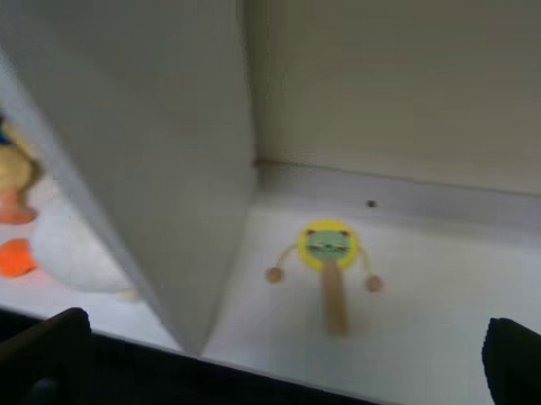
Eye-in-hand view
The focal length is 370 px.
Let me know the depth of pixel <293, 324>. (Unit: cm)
27.7 cm.
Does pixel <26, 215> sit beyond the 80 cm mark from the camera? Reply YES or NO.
NO
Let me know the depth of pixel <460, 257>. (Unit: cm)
Depth: 31.0 cm.
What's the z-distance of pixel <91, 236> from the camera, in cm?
The depth is 25.5 cm.
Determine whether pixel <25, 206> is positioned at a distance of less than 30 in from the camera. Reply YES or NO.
YES
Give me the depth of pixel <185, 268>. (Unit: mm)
About 212 mm.
